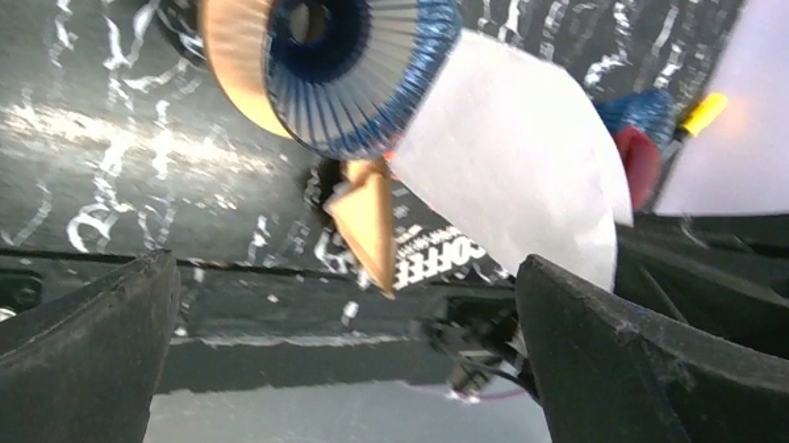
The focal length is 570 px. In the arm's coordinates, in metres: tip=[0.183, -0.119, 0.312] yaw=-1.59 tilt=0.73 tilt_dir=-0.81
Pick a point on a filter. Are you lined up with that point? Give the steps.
Filter: at (366, 16)
Spot straight below the gripper: (113, 79)
Error right in the picture ≈ 0.104 m
Error up in the picture ≈ 0.046 m
Picture right, in the arm's axes = (cos(yaw), sin(yaw)) = (cos(-1.59), sin(-1.59)) = (-0.019, -1.000)
Picture up, in the arm's axes = (-sin(yaw), cos(yaw)) = (1.000, -0.019)
Move = error right × picture right + error up × picture up = 0.104 × (-0.019, -1.000) + 0.046 × (1.000, -0.019) = (0.044, -0.105) m
Target = tip + move = (0.183, -0.119) + (0.044, -0.105) = (0.227, -0.224) m
Distance to move = √(0.044² + (-0.105)²) = 0.114 m
Lined up (within 0.02 m)? 0.114 ≥ 0.02, so no
